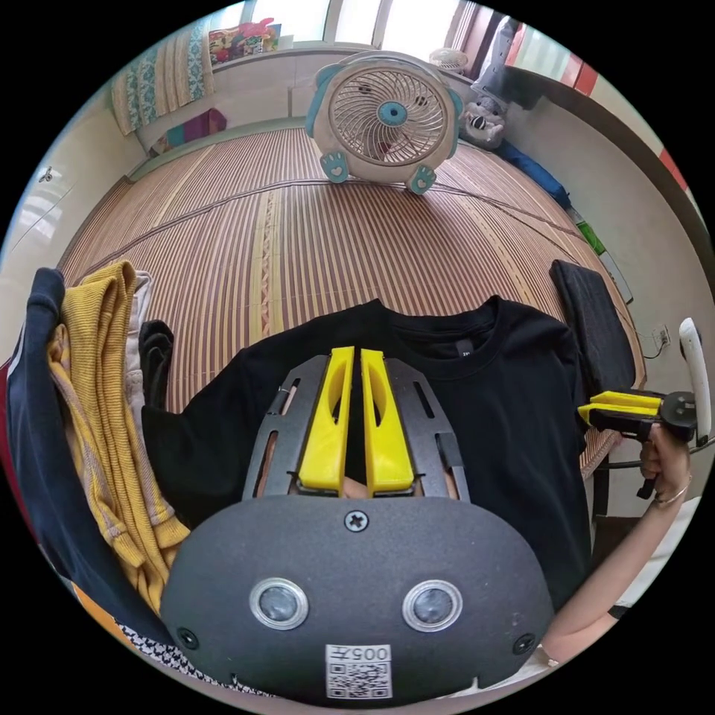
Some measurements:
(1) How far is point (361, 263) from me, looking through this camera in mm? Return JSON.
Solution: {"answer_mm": 282}
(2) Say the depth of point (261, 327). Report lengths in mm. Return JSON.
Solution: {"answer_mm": 233}
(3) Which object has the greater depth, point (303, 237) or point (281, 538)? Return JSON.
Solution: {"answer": "point (303, 237)"}
